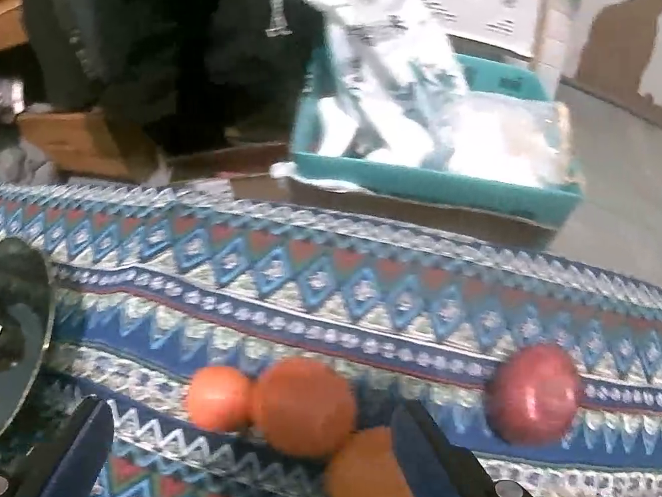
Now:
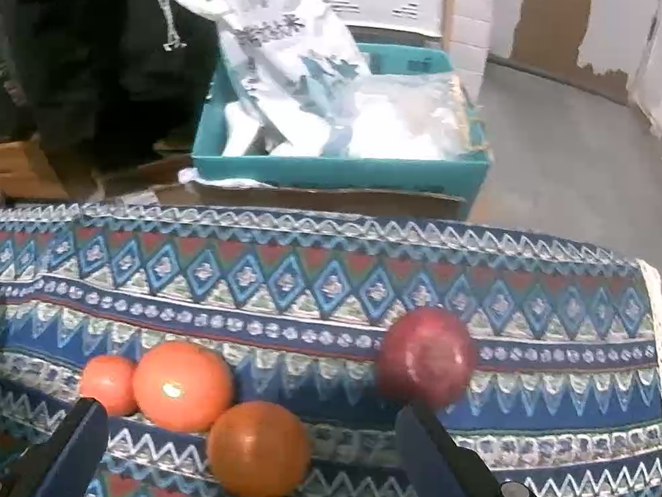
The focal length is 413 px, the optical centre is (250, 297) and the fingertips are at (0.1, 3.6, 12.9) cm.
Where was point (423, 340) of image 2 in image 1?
[543, 377]
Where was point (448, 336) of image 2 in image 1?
[562, 375]
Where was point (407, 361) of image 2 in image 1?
[527, 397]
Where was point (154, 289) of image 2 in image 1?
[263, 294]
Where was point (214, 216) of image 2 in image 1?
[330, 222]
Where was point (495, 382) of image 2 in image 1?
[583, 418]
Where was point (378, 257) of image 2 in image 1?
[493, 285]
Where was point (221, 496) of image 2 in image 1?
out of view
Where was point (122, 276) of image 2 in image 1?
[225, 276]
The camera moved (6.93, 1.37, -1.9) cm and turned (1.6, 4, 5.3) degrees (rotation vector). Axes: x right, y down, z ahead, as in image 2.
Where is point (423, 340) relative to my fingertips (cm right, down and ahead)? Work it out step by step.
Match in image 1: (543, 377)
Lens distortion: too large to triangulate
Depth ≈ 24.3 cm
Right of the camera ≈ 10.9 cm
Down from the camera ≈ 2.7 cm
From the fingertips = (right, down, depth) - fingertips = (10.9, 2.7, 24.3) - (0.1, 3.6, 12.9) = (10.8, -0.9, 11.4) cm
Would closing now pinch that exact spot? no
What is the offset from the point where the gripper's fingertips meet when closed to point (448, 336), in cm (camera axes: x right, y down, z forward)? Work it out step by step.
Match in image 1: (562, 375)
Lens distortion: too large to triangulate
Depth ≈ 24.0 cm
Right of the camera ≈ 12.6 cm
Down from the camera ≈ 2.5 cm
From the fingertips = (right, down, depth) - fingertips = (12.6, 2.5, 24.0) - (0.1, 3.6, 12.9) = (12.5, -1.1, 11.1) cm
Would closing now pinch that exact spot? no
